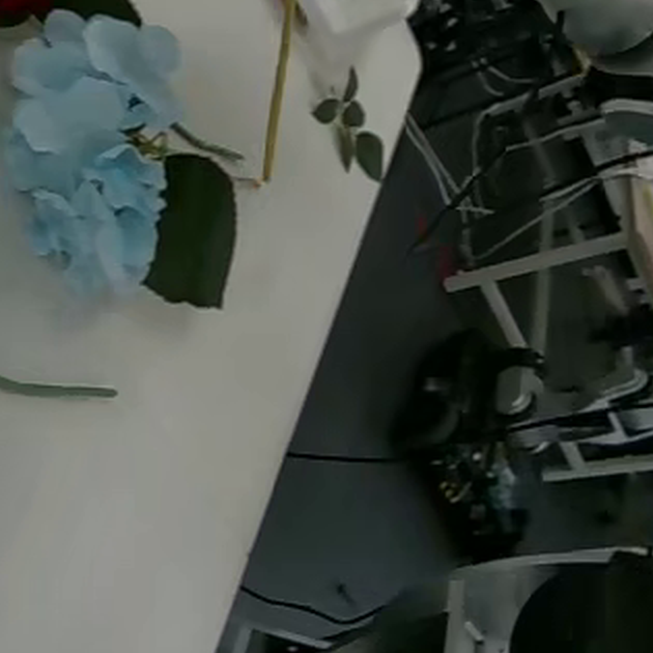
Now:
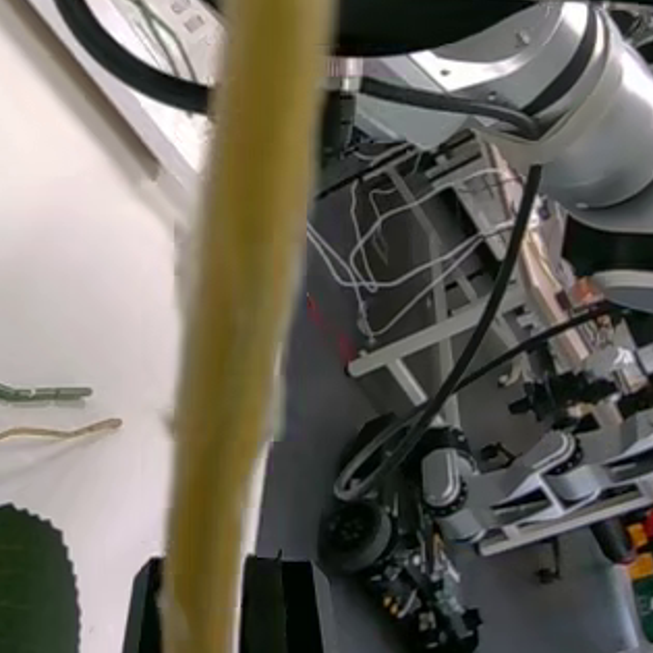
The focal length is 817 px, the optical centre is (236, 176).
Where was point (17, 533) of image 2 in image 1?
[211, 173]
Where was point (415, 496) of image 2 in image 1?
[487, 405]
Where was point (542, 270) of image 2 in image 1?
[651, 221]
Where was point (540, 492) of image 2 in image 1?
[605, 415]
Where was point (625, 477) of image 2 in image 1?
out of view
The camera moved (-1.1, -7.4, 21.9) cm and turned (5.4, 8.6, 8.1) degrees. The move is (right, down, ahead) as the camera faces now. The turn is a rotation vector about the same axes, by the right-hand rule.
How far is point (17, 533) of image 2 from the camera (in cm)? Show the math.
Same point in image 1: (211, 173)
Lens distortion: small
With the camera's turn undone = (211, 173) rotated by (-5.4, -8.6, -8.1) degrees = (92, 263)
Shift in y = 263 - 533 = -270 px
Pixels from centre = 263 - 176 = 87 px
Depth = (focal length * move down - pixels from centre * move ahead) / shift = (817 * (-7.4) - 87 * 21.9) / (-270) = (-6045.8 - 1905.3) / (-270) = -7951.1 / (-270) = 29.4 cm
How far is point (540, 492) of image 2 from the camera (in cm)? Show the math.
Same point in image 1: (605, 415)
Lens distortion: small
With the camera's turn undone = (605, 415) rotated by (-5.4, -8.6, -8.1) degrees = (508, 439)
Shift in y = 439 - 492 = -53 px
Pixels from centre = 439 - 176 = 263 px
Depth = (focal length * move down - pixels from centre * move ahead) / shift = (817 * (-7.4) - 263 * 21.9) / (-53) = (-6045.8 - 5759.7) / (-53) = -11805.5 / (-53) = 222.7 cm
